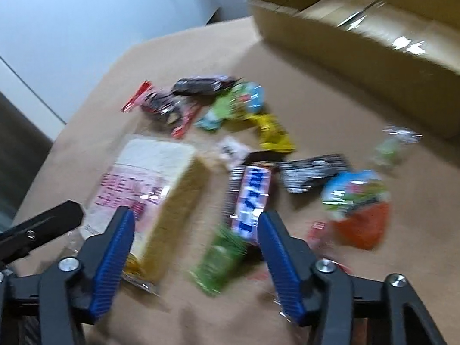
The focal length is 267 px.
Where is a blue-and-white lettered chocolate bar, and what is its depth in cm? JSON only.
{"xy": [252, 201], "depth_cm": 16.2}
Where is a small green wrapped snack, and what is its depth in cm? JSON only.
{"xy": [218, 261], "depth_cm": 15.3}
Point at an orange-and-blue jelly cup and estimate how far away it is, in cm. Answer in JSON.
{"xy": [358, 210], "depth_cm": 12.7}
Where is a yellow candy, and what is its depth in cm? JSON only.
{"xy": [272, 132], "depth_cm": 19.6}
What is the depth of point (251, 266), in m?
0.154
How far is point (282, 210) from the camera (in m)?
0.169
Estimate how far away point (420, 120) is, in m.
0.144
